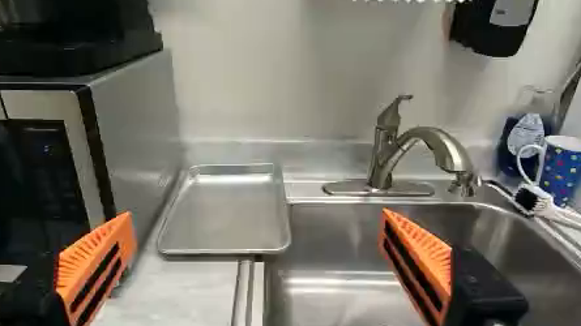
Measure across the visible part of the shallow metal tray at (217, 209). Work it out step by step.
True size ≈ 24.4 cm
Opposite edges: (170, 209), (286, 209)
Size in the image = 286 - 170 = 116 px
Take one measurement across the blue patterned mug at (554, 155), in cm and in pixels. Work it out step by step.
True size ≈ 11.9 cm
Opposite edges: (540, 185), (565, 136)
Size in the image = √((565 - 540)² + (185 - 136)²) = 55 px
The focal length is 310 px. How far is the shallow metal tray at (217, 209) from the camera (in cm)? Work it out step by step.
Distance = focal length × true size / size in the image = 310 × 24.4 / 116 = 65.2 cm
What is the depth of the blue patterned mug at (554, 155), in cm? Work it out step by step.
Distance = focal length × true size / size in the image = 310 × 11.9 / 55 = 67.1 cm
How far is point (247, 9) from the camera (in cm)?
68.8
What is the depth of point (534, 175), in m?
0.696
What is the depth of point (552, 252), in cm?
56.7
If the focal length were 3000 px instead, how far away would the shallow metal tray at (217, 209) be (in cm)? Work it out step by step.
Distance = focal length × true size / size in the image = 3000 × 24.4 / 116 = 631.0 cm
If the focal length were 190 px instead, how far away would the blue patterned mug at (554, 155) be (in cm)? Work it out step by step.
Distance = focal length × true size / size in the image = 190 × 11.9 / 55 = 41.1 cm
